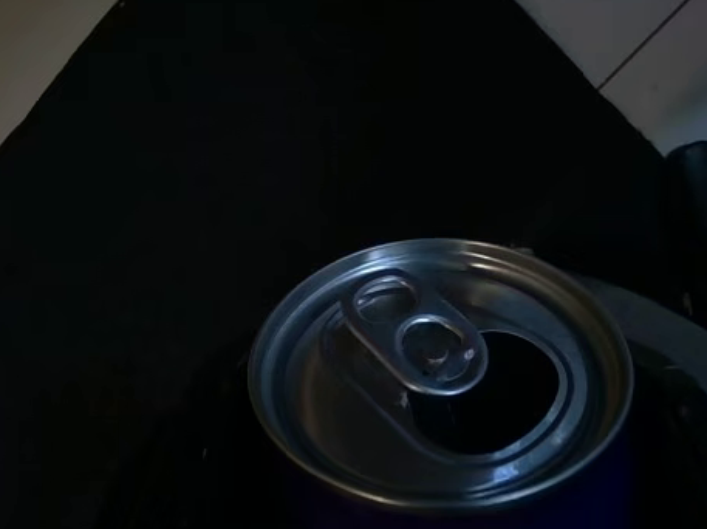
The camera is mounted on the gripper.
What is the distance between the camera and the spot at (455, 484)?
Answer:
It's 6.8 cm away.
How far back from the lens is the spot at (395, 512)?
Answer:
The depth is 6.6 cm.
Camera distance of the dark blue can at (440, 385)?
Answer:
Close to 7.6 cm.
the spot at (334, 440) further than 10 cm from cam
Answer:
no
